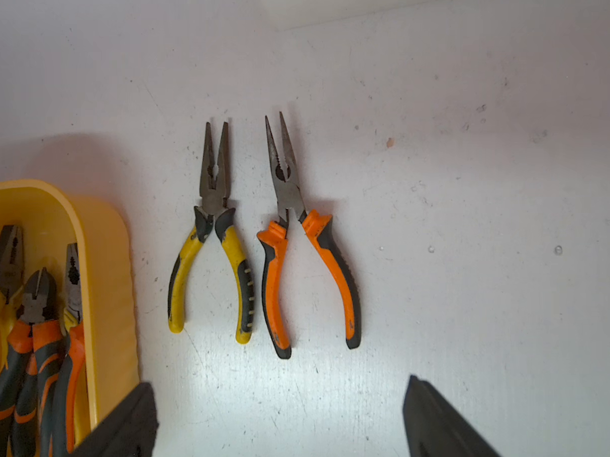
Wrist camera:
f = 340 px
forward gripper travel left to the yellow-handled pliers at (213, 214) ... 17.4 cm
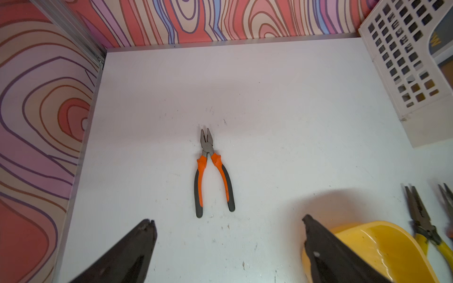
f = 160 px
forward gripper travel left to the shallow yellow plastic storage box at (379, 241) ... 10.8 cm
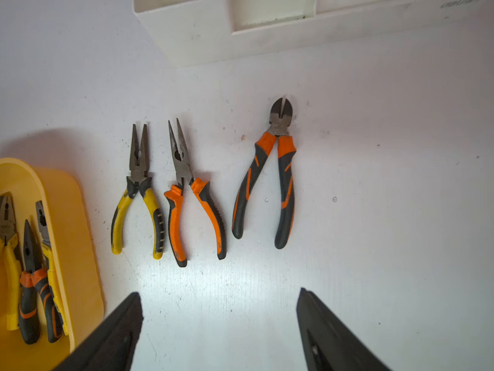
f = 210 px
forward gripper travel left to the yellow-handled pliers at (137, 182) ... 18.0 cm
